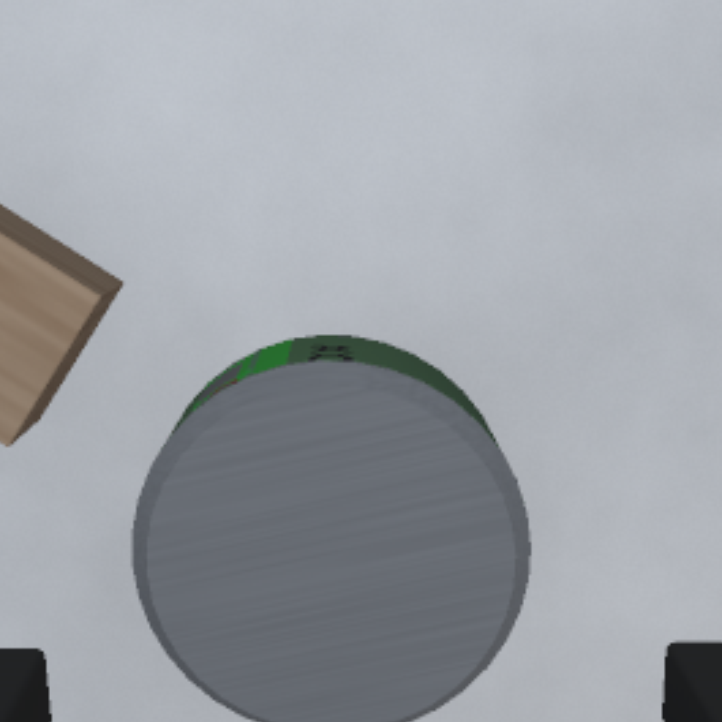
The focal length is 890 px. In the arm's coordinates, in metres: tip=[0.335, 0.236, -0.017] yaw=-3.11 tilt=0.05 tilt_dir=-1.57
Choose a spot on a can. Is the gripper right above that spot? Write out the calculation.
Can: pixel (331, 538)
Going straight down, the gripper lands at: (350, 543)
Error right in the picture ≈ -0.004 m
Error up in the picture ≈ 0.001 m
Picture right, in the arm's axes = (cos(yaw), sin(yaw)) = (cos(-3.11), sin(-3.11)) = (-1.000, -0.032)
Picture up, in the arm's axes = (-sin(yaw), cos(yaw)) = (0.032, -1.000)
Move = error right × picture right + error up × picture up = -0.004 × (-1.000, -0.032) + 0.001 × (0.032, -1.000) = (0.004, -0.001) m
New position = tip + move = (0.335, 0.236) + (0.004, -0.001) = (0.339, 0.235) m
Distance to move = √(0.004² + (-0.001)²) = 0.004 m
Lined up (within 0.02 m)? 0.004 < 0.02, so yes
